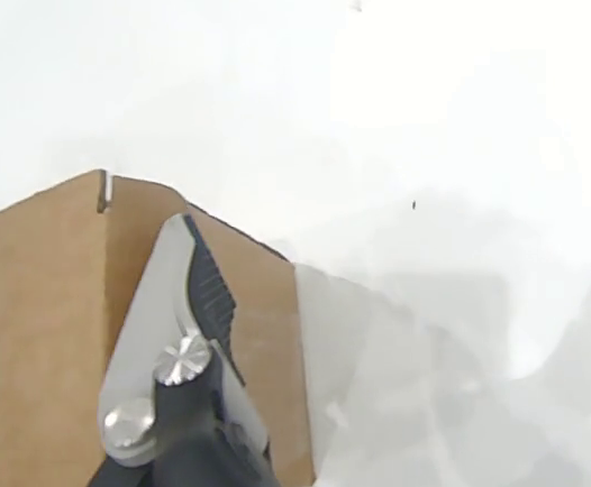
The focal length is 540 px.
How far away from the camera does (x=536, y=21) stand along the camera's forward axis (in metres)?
0.220

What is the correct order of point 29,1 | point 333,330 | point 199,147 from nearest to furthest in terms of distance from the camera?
1. point 333,330
2. point 199,147
3. point 29,1

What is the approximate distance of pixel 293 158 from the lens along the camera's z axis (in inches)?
9.35

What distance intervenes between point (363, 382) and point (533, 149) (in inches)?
4.53

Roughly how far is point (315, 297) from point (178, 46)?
14.2 centimetres

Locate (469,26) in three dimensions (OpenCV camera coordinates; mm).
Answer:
(79, -101, 229)

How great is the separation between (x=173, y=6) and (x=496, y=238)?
197mm

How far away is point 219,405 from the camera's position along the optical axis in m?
0.091

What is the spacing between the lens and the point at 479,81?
8.70 inches

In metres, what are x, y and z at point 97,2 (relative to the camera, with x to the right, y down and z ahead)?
(-0.100, -0.123, 0.292)

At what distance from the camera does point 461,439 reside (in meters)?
0.191

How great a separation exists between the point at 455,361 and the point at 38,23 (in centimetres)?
26.5

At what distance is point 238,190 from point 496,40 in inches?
5.22

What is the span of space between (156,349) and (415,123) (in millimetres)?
161

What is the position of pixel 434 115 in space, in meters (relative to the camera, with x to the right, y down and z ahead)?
(0.060, -0.056, 0.223)

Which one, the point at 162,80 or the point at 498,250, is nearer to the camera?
the point at 498,250

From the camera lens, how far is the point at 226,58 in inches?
10.28

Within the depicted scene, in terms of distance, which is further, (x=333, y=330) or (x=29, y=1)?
(x=29, y=1)

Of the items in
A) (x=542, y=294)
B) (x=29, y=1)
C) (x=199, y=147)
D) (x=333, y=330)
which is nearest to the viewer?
(x=542, y=294)

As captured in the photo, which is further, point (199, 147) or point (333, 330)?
point (199, 147)

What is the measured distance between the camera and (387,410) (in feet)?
0.661

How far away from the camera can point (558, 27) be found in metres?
0.216

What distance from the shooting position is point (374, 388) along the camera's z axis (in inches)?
8.06
